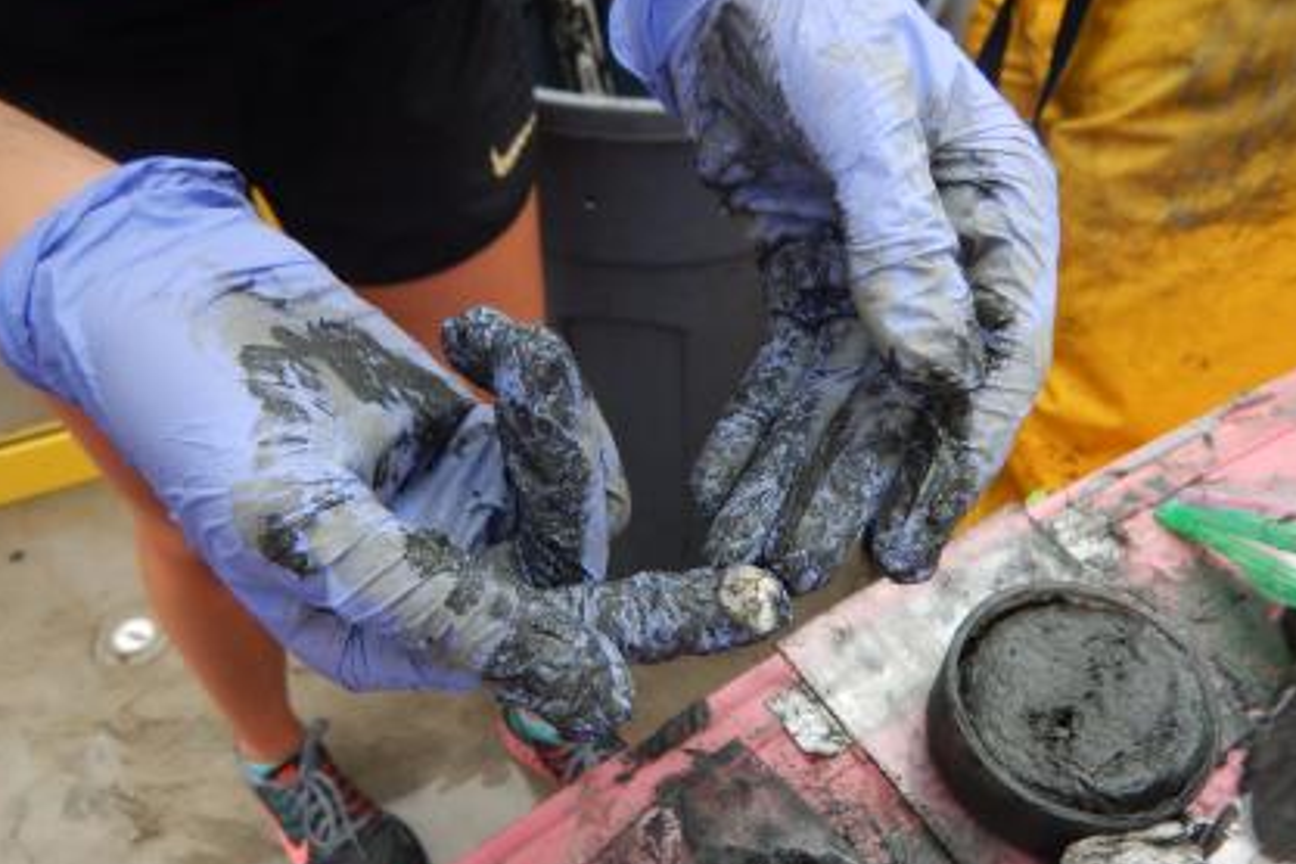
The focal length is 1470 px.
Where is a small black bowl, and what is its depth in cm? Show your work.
Location: (1070, 716)
Edge pixels: (927, 707), (1216, 728)
Apparent size = √((1216 - 927)² + (728 - 707)²) = 290 px
Real size ≈ 8.0 cm
Distance from the camera = focal length · real size / apparent size = 1470 · 8.0 / 290 = 40.6 cm
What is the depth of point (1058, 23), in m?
0.534
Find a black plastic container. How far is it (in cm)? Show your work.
Location: (1020, 794)
Edge pixels: (930, 741), (1219, 716)
Apparent size = √((1219 - 930)² + (741 - 716)²) = 290 px
Real size ≈ 7.8 cm
Distance from the camera = focal length · real size / apparent size = 1470 · 7.8 / 290 = 39.5 cm
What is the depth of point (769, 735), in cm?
43.3
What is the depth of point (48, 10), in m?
0.391
